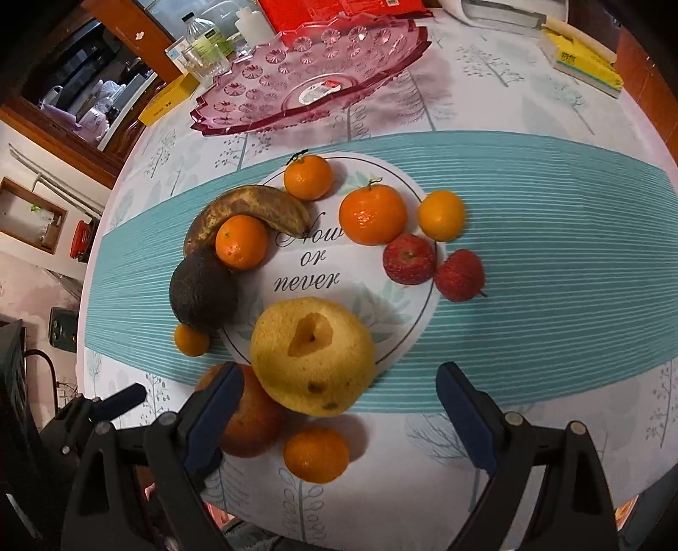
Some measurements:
estimated depth of point 163,301: 10 inches
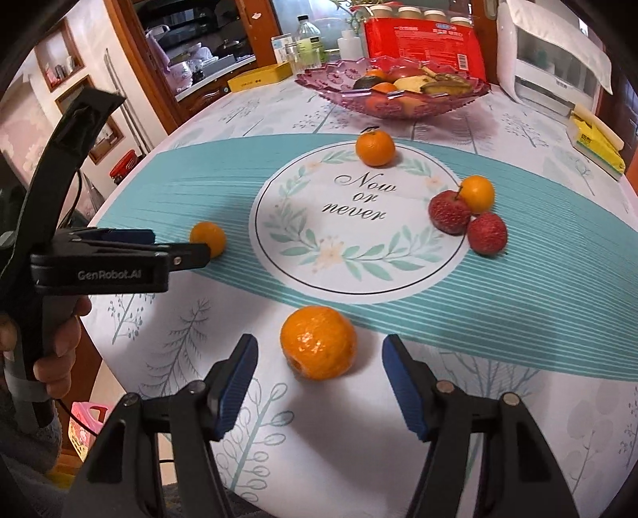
estimated depth of point 256,192: 9 inches
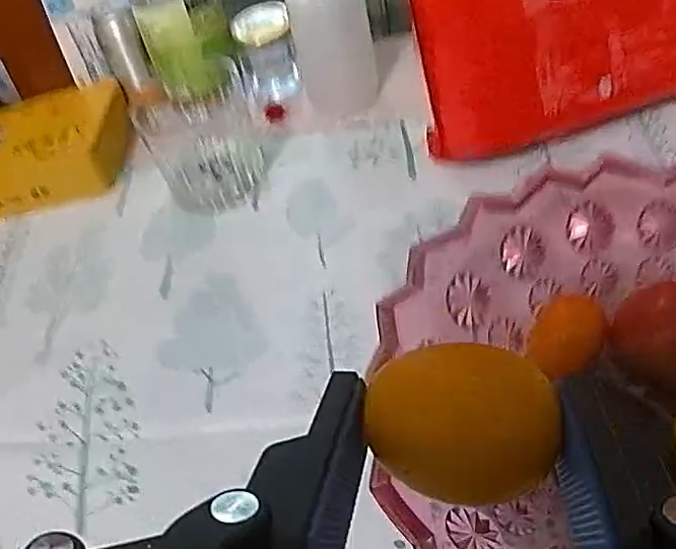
estimated depth of point 16,146: 20 inches
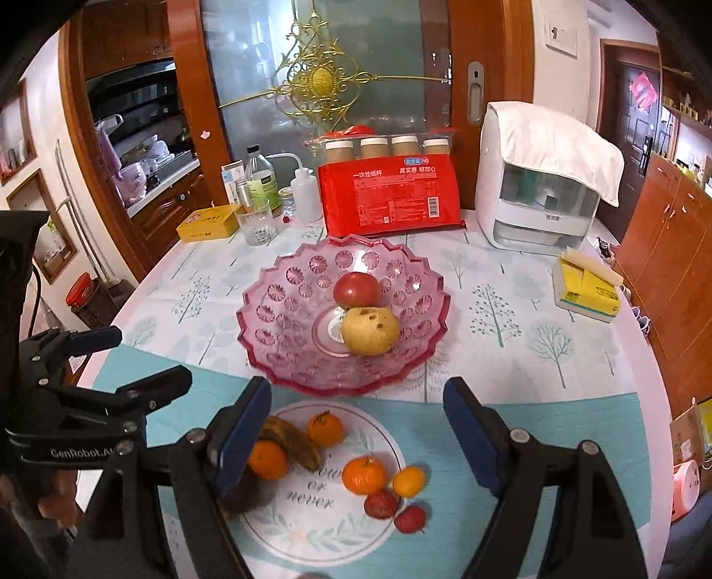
estimated depth of point 183,497: 2 inches
